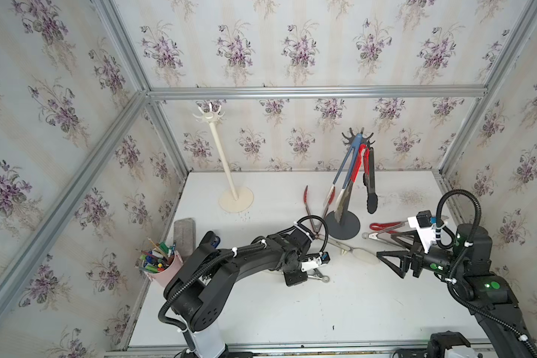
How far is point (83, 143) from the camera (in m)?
0.714
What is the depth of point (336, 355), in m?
0.775
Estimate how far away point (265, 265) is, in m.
0.601
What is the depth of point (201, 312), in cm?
45.6
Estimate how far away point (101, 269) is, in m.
0.774
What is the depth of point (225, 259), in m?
0.506
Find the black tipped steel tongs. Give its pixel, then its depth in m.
(369, 179), 0.804 m
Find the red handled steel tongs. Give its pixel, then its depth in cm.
(345, 194), 84.2 cm
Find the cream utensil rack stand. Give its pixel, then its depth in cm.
(234, 200), 112.0 cm
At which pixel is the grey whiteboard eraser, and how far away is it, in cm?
(184, 234), 98.3 cm
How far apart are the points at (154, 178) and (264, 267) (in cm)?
69.6
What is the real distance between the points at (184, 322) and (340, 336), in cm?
49.3
